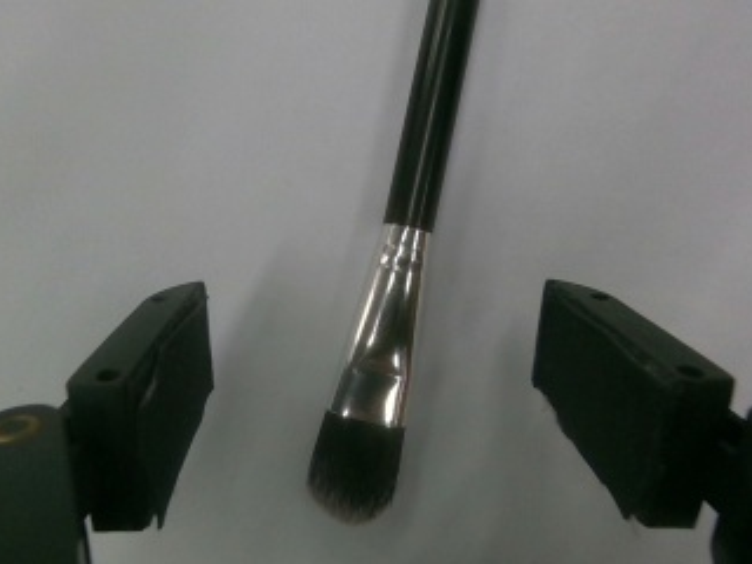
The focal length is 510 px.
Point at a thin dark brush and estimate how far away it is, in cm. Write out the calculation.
Position in the image: (356, 450)
Edge pixels: (343, 519), (364, 425)
Apparent size = √((364 - 343)² + (519 - 425)²) = 96 px
Actual size ≈ 2.3 cm
Depth = focal length · actual size / apparent size = 510 · 2.3 / 96 = 12.2 cm
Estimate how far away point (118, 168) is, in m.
0.130
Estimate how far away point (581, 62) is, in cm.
12.6
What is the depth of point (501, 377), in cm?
12.5
